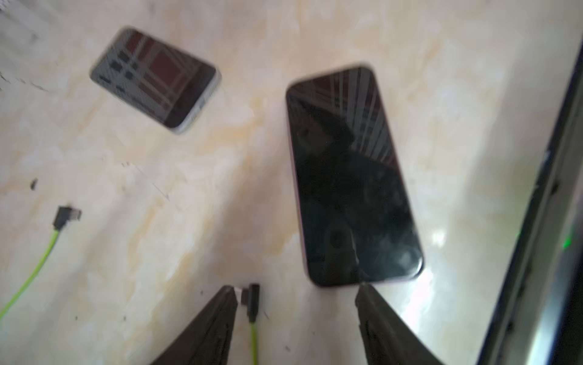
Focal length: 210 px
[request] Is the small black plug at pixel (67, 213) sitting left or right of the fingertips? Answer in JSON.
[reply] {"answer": "left"}
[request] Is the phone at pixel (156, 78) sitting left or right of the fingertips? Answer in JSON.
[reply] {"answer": "left"}
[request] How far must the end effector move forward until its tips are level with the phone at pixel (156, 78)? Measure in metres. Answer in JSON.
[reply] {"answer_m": 0.169}
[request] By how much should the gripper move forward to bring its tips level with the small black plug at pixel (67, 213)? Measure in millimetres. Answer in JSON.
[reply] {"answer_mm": 92}
